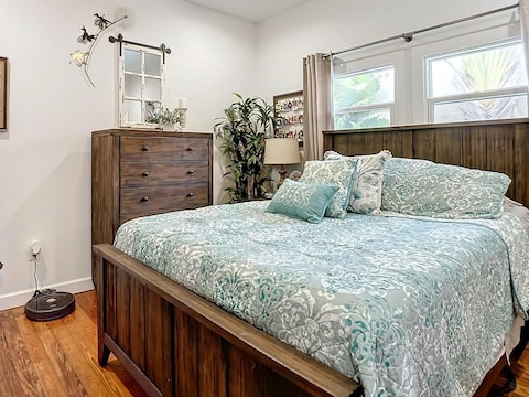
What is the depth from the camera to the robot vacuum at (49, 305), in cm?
266.8
